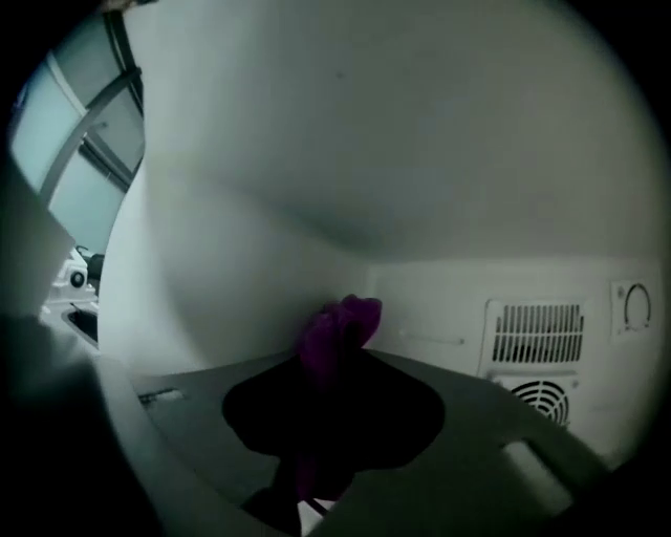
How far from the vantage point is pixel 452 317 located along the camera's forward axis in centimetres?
10.9

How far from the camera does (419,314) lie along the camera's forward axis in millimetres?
125

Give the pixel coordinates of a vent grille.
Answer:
(540, 334)

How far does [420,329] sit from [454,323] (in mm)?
28

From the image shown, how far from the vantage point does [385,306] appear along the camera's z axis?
0.470 ft

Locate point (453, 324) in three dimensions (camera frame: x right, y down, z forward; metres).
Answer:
(0.096, 0.045, 0.108)

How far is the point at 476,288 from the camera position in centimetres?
10.2

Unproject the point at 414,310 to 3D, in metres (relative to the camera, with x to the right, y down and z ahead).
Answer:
(0.069, 0.036, 0.128)

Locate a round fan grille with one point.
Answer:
(544, 400)

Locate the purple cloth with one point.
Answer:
(341, 323)

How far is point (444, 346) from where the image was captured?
108 mm

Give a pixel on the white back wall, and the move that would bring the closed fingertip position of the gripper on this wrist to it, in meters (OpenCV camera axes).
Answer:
[440, 294], offset (0.096, -0.032, 0.012)

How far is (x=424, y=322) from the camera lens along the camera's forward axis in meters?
0.121

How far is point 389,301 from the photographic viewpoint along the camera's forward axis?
142 millimetres

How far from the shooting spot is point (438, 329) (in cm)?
11.3
